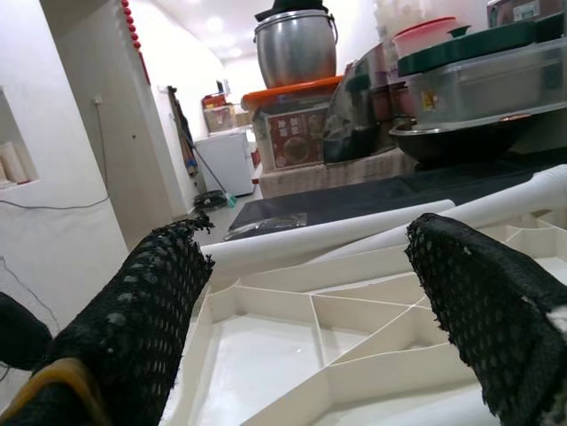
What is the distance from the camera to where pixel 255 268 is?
377 millimetres

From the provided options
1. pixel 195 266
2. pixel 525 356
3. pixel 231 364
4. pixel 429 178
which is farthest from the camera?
pixel 429 178

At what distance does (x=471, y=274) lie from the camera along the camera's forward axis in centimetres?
7.4

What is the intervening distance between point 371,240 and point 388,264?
0.109ft

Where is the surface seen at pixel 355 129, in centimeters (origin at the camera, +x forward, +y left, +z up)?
(111.3, -22.3, 25.6)

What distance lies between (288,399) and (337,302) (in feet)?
0.370

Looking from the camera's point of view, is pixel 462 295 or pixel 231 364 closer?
pixel 462 295

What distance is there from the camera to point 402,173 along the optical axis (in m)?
1.118

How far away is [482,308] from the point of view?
0.070 meters

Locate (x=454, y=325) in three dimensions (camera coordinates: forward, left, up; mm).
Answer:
(81, -39, -26)

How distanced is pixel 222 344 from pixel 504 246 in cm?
28.8

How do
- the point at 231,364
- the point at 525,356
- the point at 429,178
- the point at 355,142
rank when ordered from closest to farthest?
the point at 525,356 < the point at 231,364 < the point at 429,178 < the point at 355,142

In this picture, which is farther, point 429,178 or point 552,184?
point 429,178

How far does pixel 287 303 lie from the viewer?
34.4cm

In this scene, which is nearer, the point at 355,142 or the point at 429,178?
the point at 429,178

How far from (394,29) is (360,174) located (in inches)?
23.76

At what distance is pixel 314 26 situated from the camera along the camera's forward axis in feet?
3.655

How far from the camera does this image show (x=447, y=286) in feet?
0.273

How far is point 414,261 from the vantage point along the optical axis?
0.100 meters

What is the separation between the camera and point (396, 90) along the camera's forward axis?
44.82 inches

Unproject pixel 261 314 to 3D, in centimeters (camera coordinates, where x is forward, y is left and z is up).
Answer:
(35.5, 2.2, -10.2)

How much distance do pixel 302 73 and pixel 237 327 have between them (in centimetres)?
97.2

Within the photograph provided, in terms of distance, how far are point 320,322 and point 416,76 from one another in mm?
792
